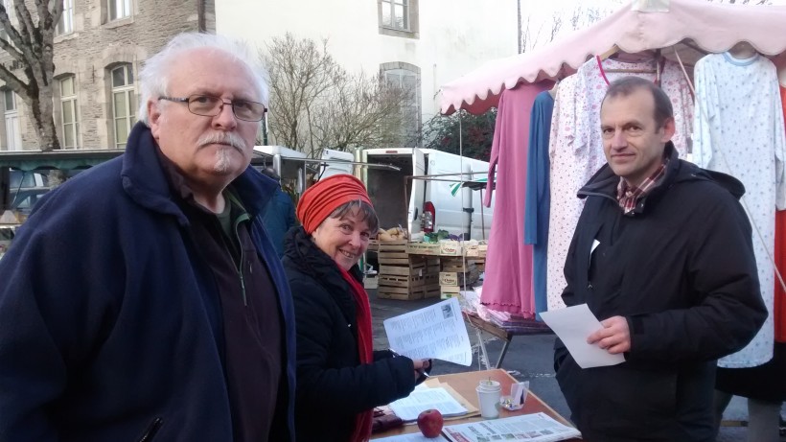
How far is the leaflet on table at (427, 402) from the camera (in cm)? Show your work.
Edges: (389, 408), (458, 401)
True size ≈ 28.2 cm
Size in the image = √((458 − 389)² + (408 − 401)²) = 69 px
Focal length ≈ 610 px
Depth = focal length × true size ÷ size in the image = 610 × 28.2 ÷ 69 = 249.3 cm
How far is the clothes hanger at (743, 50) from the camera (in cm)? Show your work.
Edges: (728, 51), (757, 51)
True size ≈ 15.5 cm
Size in the image = 757 − 728 = 29 px
Depth = focal length × true size ÷ size in the image = 610 × 15.5 ÷ 29 = 326.0 cm
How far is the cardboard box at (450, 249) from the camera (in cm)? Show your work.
Edges: (439, 248), (462, 248)
True size ≈ 34.8 cm
Size in the image = 462 − 439 = 23 px
Depth = focal length × true size ÷ size in the image = 610 × 34.8 ÷ 23 = 923.0 cm
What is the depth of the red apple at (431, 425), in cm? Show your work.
Edges: (430, 409), (430, 438)
True size ≈ 10.2 cm
Size in the image = 438 − 409 = 29 px
Depth = focal length × true size ÷ size in the image = 610 × 10.2 ÷ 29 = 214.6 cm
